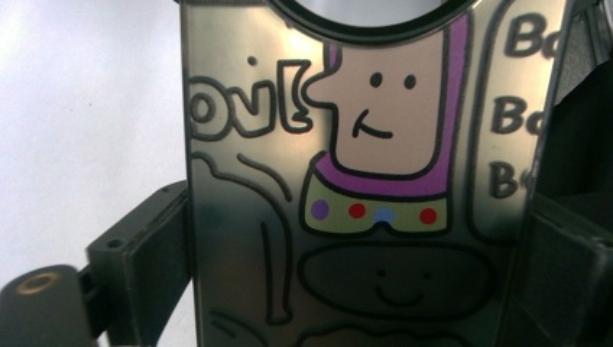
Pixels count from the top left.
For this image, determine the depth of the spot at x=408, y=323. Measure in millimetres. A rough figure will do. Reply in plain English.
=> Its depth is about 71 mm.
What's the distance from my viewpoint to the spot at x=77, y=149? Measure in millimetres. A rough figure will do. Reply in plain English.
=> Maybe 162 mm.
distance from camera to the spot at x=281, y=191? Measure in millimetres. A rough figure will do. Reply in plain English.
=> The camera is 67 mm from the spot at x=281, y=191.
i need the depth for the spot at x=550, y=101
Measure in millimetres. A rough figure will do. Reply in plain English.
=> It's roughly 59 mm from the lens.
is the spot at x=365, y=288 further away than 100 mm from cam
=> Nope
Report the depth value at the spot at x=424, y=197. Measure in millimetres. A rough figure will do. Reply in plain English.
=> About 64 mm.
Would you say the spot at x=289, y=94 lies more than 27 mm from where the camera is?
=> Yep
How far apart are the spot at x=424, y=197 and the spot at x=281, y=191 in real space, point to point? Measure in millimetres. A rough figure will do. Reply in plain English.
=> I get 30 mm.
